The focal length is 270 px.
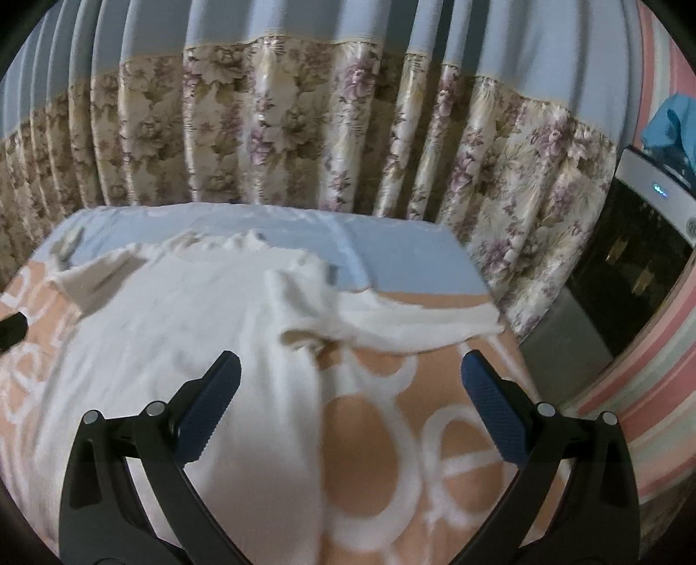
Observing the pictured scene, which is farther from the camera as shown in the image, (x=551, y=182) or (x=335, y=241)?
(x=551, y=182)

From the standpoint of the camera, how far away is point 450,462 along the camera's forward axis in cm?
20.8

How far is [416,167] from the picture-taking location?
65.9cm

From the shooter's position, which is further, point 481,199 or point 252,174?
point 481,199

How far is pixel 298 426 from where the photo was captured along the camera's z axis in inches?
8.58

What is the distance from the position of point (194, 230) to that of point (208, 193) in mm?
341

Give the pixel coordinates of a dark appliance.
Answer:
[640,261]

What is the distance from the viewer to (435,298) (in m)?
0.398

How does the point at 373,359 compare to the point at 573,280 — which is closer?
the point at 373,359

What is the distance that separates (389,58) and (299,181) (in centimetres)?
43.6

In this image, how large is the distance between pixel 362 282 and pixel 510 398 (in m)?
0.330

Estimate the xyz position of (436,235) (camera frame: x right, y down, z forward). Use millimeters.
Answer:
(189, -92, 554)

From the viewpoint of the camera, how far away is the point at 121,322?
26.0cm

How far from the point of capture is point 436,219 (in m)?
0.756

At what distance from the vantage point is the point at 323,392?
259mm

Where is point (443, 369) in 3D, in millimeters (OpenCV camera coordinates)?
(116, 112, 301)

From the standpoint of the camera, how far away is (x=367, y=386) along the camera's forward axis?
0.894 ft

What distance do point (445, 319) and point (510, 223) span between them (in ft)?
1.514
